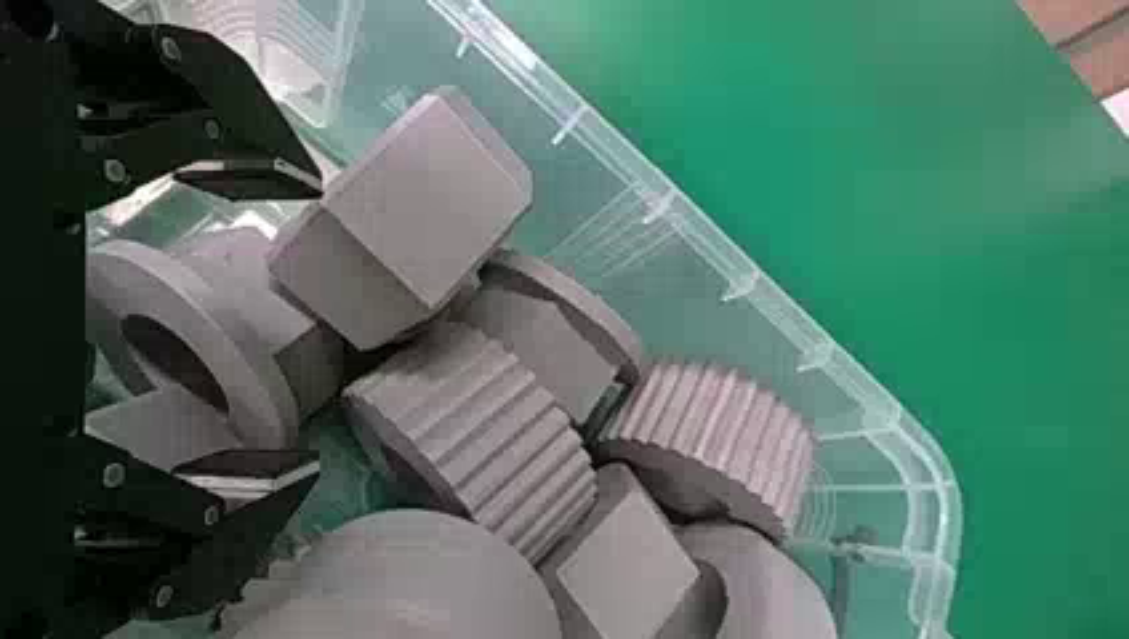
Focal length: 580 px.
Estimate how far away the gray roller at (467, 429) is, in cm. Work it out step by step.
Real size ≈ 9.2 cm
Edge pixels: (394, 357), (566, 528)
Size in the image = √((566 − 394)² + (528 − 357)²) = 243 px
Depth = focal length × real size / size in the image = 580 × 9.2 / 243 = 22.0 cm
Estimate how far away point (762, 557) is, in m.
0.25
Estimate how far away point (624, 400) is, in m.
0.28
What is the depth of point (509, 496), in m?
0.20
